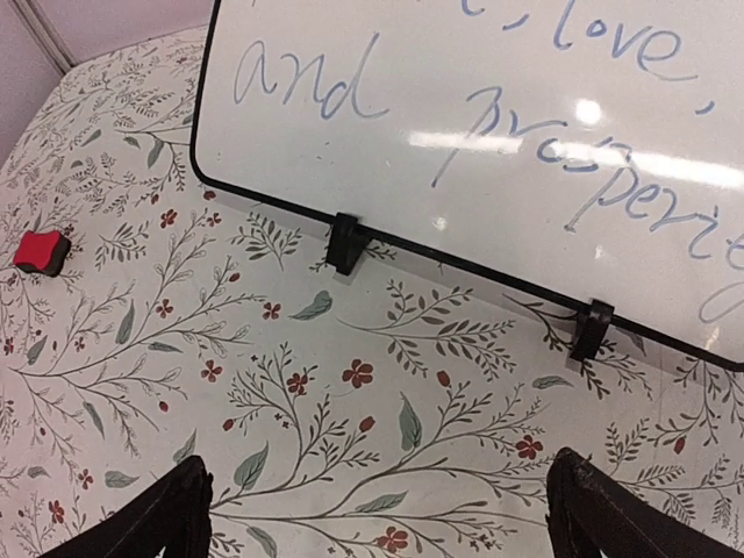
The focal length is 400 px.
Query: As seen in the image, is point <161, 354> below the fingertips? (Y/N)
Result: N.
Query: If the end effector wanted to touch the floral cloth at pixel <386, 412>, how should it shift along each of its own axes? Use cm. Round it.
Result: 1 centimeter right, 7 centimeters down and 10 centimeters forward.
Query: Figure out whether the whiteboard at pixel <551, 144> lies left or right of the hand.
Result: Right.
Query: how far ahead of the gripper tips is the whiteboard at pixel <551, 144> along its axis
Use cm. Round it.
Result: About 13 centimeters.
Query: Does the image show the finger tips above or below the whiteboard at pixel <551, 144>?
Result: The finger tips appear below the whiteboard at pixel <551, 144> in the image.
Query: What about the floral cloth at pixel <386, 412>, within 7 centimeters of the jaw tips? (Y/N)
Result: N.
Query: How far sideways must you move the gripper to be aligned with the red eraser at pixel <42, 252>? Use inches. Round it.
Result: 12 inches left.
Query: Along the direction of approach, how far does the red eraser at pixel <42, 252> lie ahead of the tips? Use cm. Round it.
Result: About 19 centimeters.
